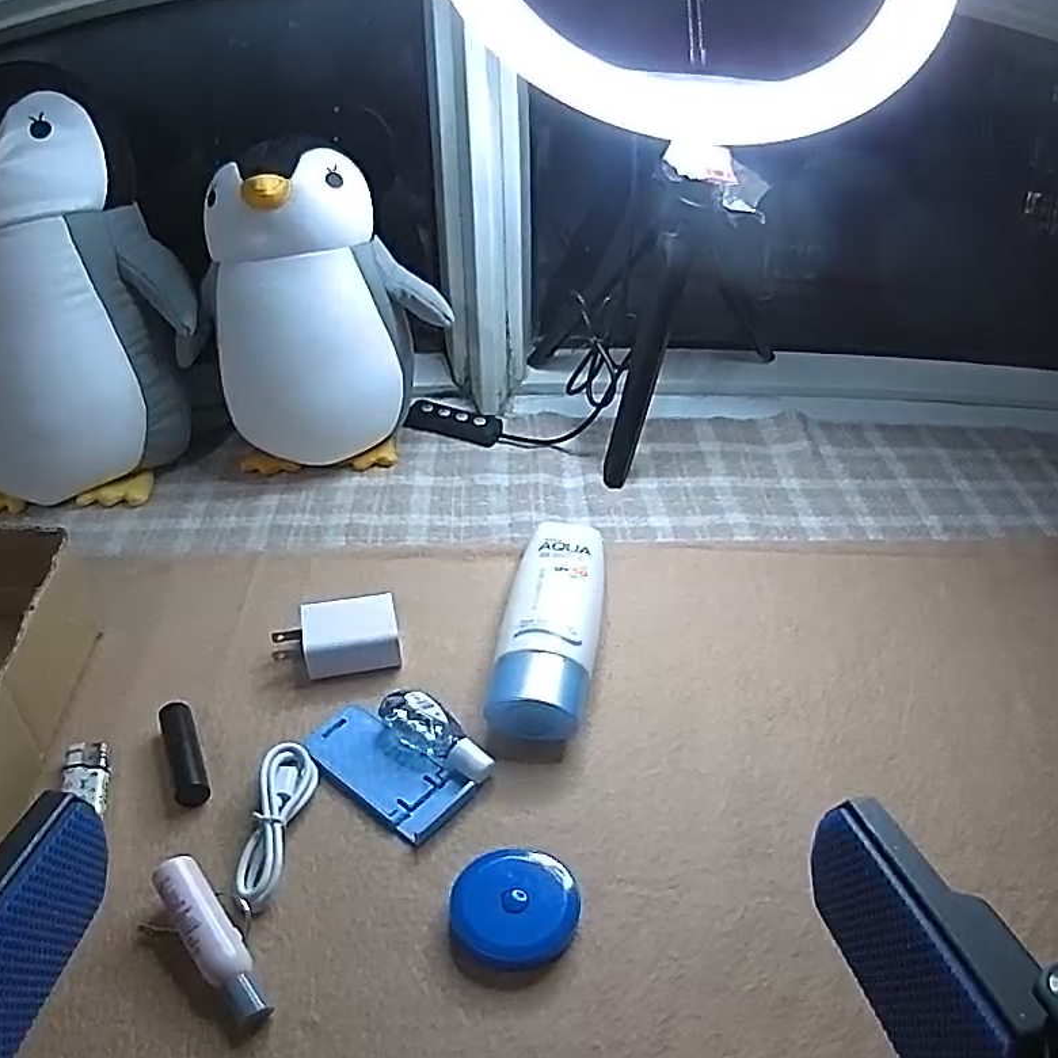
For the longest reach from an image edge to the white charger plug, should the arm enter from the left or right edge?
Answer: right
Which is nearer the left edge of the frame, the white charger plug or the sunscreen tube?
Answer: the white charger plug
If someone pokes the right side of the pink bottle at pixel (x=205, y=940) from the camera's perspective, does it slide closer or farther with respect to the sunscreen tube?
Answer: farther
